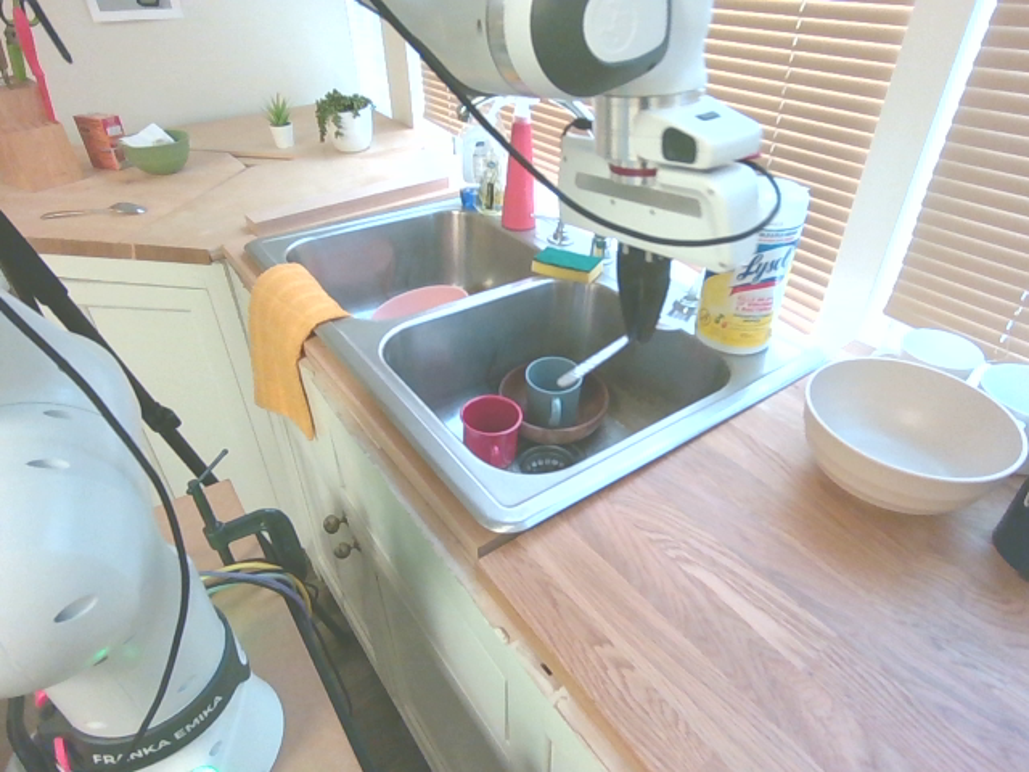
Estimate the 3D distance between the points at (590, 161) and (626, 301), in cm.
13.1
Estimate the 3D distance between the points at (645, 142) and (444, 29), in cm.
16.4
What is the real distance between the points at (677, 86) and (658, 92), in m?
0.017
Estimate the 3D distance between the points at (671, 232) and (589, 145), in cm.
11.2
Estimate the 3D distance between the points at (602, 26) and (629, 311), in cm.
27.0
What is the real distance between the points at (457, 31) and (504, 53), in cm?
4.8
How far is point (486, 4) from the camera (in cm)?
40.3
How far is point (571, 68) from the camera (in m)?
0.389
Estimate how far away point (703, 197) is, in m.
0.465
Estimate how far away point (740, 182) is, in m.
0.459
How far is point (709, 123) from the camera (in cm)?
44.7
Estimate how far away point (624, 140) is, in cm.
47.9
